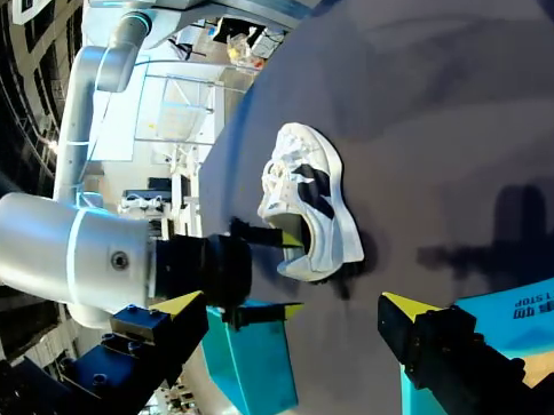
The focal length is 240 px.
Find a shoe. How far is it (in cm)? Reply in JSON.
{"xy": [301, 205], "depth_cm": 33.3}
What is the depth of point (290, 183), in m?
0.347
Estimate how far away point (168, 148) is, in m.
3.839
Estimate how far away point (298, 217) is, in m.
0.361
